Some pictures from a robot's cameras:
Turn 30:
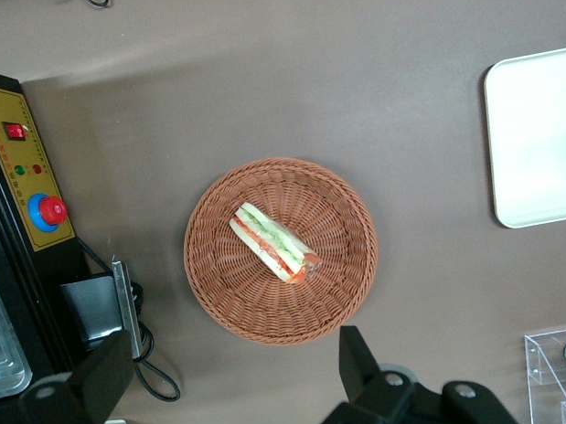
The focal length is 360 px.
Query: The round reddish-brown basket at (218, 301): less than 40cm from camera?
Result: No
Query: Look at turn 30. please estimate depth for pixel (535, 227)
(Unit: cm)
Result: 58.4cm
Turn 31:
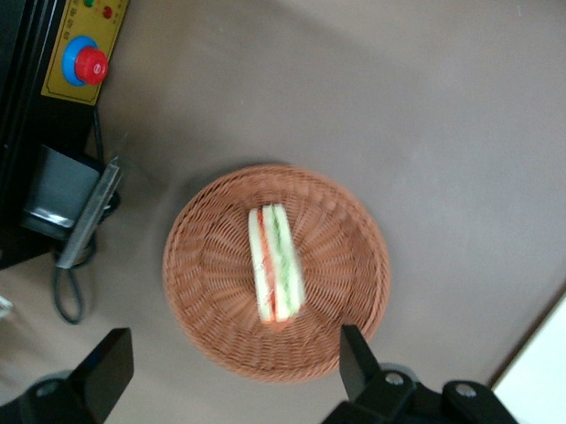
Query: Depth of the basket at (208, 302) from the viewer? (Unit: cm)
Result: 51.1cm
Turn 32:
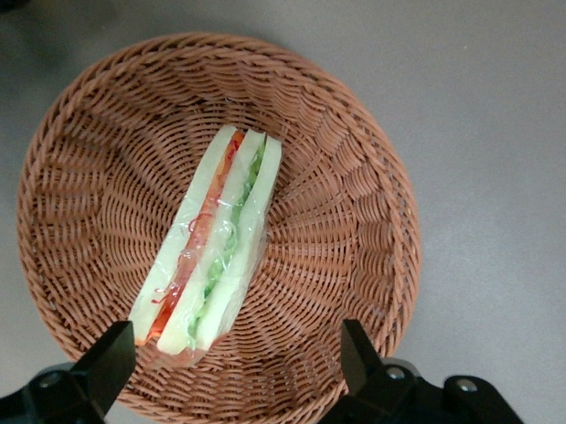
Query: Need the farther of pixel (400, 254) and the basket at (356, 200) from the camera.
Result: The basket at (356, 200)
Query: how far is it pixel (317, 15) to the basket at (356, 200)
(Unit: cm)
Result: 13.9cm
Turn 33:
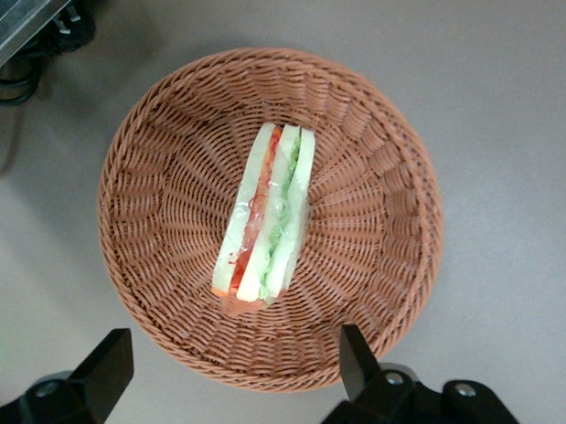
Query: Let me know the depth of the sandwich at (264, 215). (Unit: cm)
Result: 25.0cm
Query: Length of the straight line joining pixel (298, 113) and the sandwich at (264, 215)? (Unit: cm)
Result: 10.7cm
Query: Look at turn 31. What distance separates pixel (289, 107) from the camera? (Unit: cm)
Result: 47.1cm
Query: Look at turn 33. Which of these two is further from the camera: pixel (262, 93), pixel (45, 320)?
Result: Pixel (45, 320)
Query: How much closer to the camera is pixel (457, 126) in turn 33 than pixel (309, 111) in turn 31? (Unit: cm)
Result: 16.6cm
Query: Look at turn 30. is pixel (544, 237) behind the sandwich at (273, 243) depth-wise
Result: Yes
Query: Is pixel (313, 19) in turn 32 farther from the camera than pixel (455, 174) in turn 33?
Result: No
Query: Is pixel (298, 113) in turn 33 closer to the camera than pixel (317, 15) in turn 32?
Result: No
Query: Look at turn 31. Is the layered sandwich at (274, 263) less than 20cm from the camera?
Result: No
